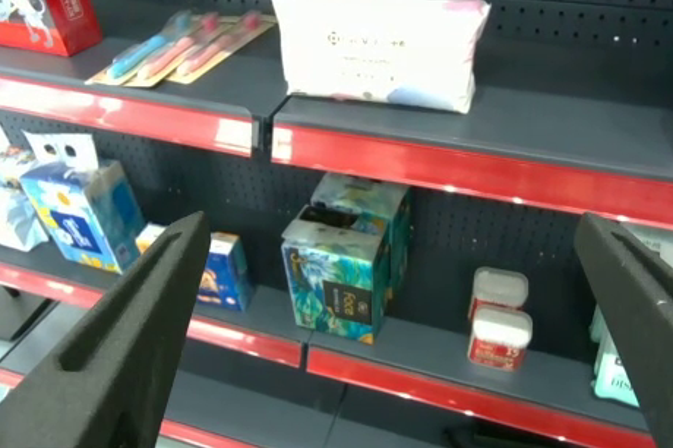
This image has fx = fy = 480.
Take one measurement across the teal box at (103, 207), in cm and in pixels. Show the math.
True size ≈ 15.7 cm
Endpoints: (51, 233), (132, 193)
Size in the image = √((132 − 51)² + (233 − 193)²) = 90 px
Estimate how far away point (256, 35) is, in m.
0.624
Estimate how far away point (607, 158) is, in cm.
42.2
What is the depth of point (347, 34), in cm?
45.1
